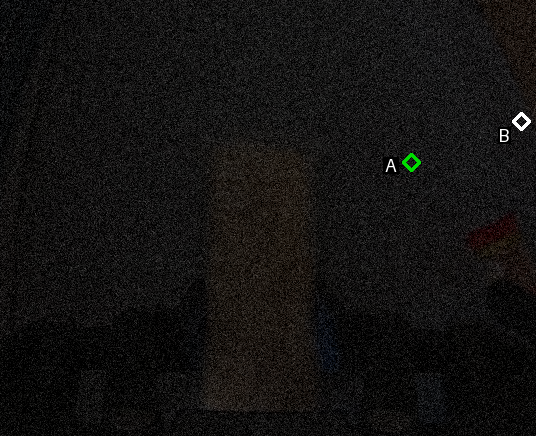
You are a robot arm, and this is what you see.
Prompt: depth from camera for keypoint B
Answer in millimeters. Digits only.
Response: 248

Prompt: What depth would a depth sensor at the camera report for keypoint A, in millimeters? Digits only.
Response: 219

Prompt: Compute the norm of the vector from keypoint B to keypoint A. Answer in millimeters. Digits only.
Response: 101

